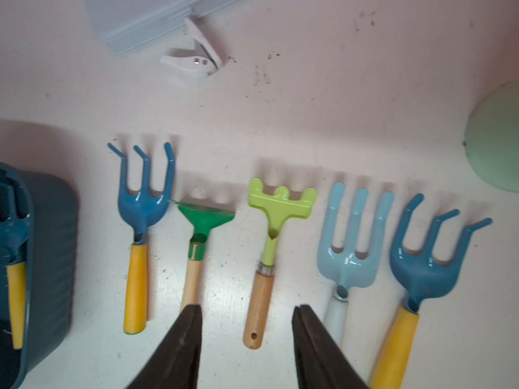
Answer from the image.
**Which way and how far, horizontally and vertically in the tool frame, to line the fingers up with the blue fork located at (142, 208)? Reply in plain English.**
Move the gripper 14 cm left and 5 cm down.

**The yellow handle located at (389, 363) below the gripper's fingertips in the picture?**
Yes.

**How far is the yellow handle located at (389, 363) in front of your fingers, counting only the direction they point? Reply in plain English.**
7 cm ahead.

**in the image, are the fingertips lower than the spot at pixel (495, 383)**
No.

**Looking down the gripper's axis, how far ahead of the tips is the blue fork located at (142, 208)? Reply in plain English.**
17 cm.

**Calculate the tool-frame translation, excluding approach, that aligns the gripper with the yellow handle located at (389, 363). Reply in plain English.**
It needs 15 cm right and 17 cm down.

